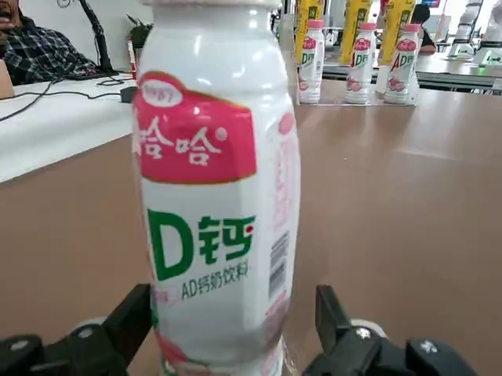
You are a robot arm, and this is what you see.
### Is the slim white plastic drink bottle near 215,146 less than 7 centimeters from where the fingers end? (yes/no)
no

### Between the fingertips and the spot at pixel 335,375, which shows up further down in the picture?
the spot at pixel 335,375

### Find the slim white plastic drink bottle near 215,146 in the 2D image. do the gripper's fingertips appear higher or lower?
lower

